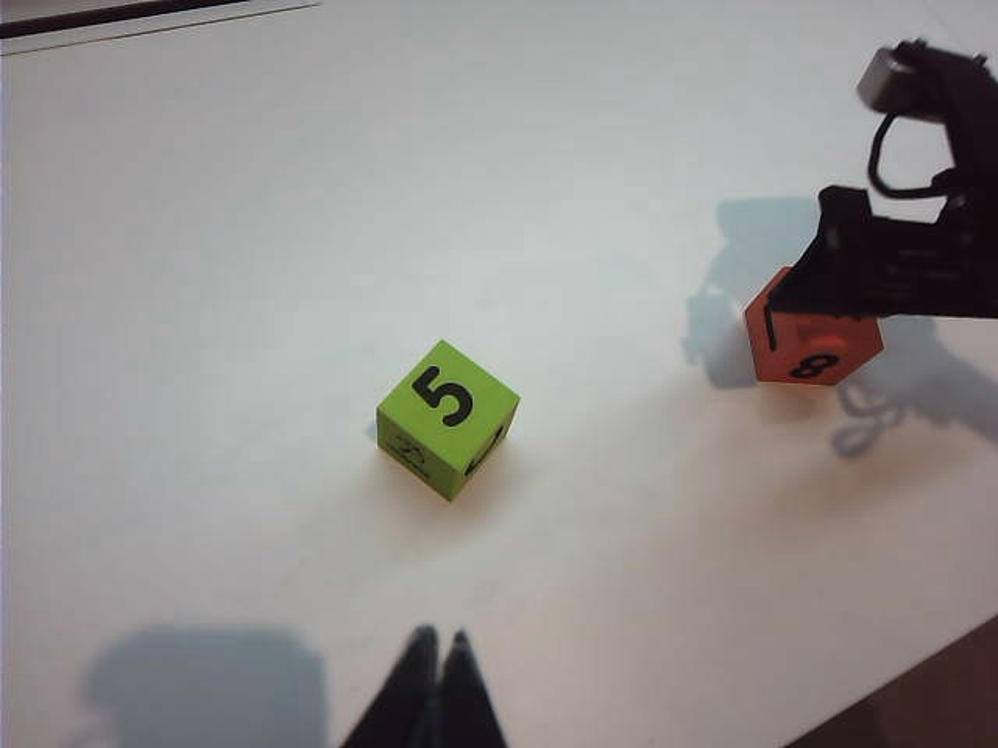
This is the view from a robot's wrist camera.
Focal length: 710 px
end effector to the green cube at (445, 416) axial: 223 mm
